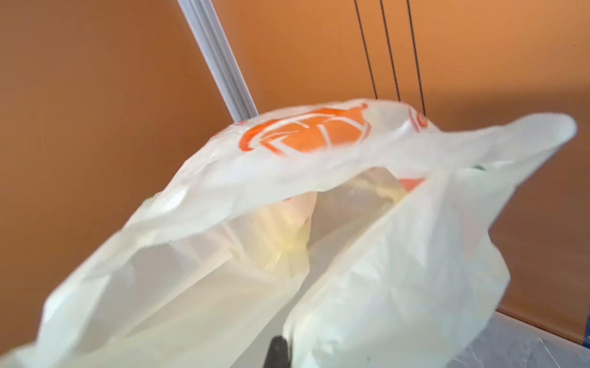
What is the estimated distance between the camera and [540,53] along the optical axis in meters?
0.334

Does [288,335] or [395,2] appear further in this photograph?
[395,2]

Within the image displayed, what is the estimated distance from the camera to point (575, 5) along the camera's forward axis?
0.294 m

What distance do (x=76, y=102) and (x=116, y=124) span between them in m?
0.067

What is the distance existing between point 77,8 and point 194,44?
200 mm

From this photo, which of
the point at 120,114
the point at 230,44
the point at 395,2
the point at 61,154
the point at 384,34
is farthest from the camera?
the point at 230,44

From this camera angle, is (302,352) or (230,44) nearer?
(302,352)

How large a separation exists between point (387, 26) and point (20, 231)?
0.617 metres

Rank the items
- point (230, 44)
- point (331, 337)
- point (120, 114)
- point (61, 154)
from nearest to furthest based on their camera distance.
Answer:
point (331, 337) → point (61, 154) → point (120, 114) → point (230, 44)

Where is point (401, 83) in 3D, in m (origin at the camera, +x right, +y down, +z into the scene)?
(0.153, -0.137, 0.461)

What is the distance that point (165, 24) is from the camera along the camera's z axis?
0.599 metres

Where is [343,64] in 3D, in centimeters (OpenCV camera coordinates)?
(7.6, -18.0, 50.8)

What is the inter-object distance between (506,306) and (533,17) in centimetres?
47.2

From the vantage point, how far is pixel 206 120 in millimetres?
694

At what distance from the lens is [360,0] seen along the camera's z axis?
0.426 m

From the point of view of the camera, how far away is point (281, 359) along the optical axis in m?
0.083

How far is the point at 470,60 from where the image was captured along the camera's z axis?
383mm

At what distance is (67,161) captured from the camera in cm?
53.3

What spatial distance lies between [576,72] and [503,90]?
67mm

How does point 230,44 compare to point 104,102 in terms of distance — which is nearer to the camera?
point 104,102

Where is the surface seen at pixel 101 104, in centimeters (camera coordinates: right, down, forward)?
(-33.2, -12.9, 55.0)

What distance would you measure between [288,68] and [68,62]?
359 millimetres

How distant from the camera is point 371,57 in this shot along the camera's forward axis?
467 mm
